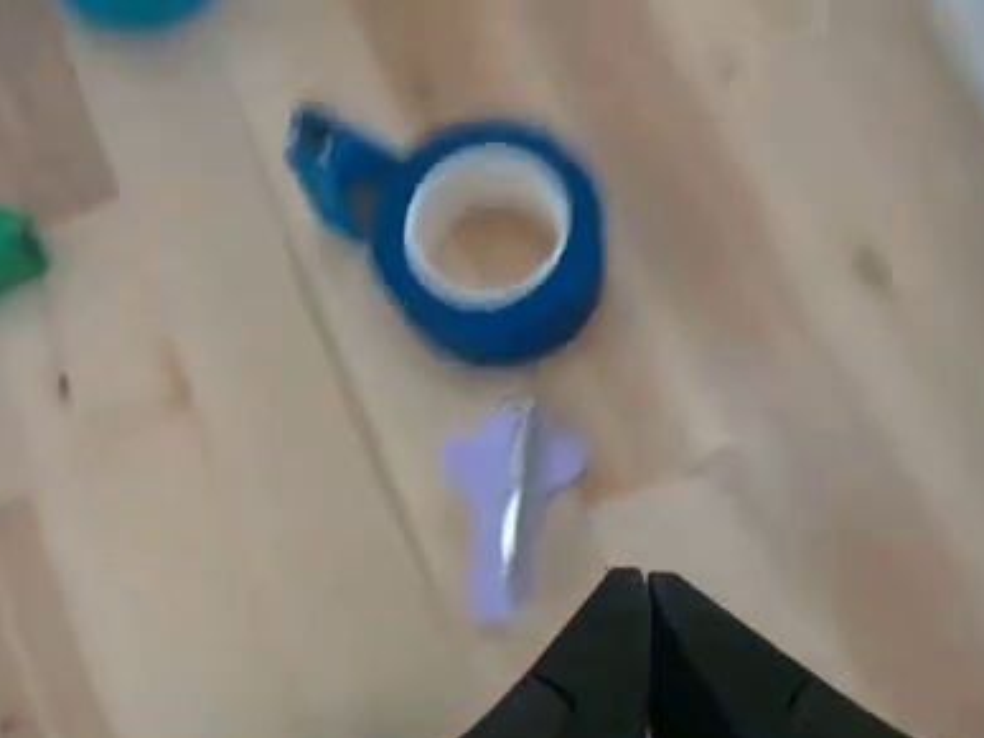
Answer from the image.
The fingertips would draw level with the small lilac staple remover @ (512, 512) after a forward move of 10.9cm.
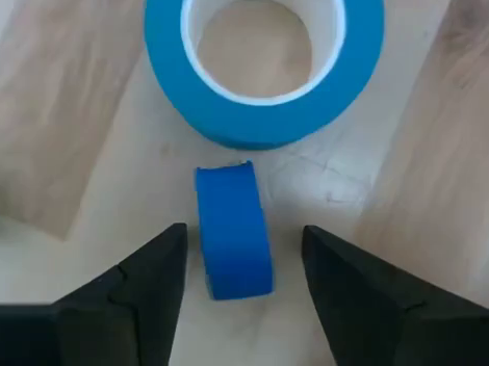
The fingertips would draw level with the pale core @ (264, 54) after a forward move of 1.7cm.
